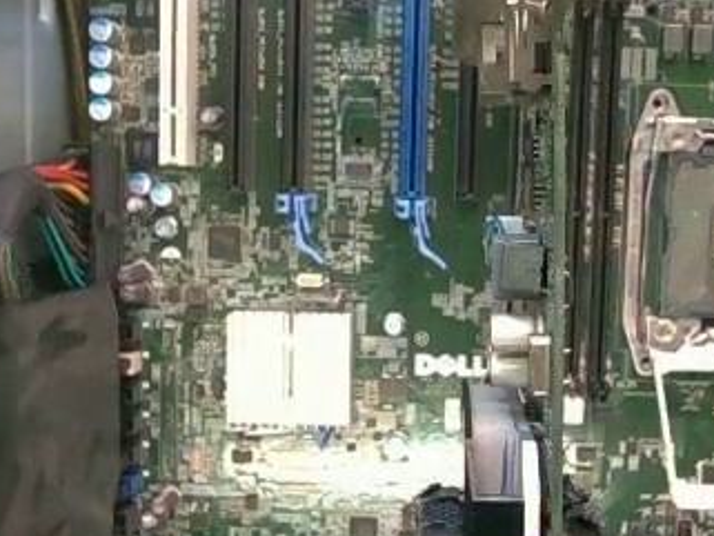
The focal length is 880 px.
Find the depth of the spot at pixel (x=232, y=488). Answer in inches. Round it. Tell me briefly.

The camera is 13 in from the spot at pixel (x=232, y=488).

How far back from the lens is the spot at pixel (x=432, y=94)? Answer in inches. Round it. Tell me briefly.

Approximately 12 in.

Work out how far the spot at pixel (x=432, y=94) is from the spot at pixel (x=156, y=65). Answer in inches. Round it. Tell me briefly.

Straight line: 4 in.

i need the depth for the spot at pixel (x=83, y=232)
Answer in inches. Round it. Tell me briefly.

Somewhere near 12 in.

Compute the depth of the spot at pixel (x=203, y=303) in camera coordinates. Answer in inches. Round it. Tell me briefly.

13 in, roughly.

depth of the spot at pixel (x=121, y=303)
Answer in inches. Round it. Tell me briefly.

I'd say 13 in.

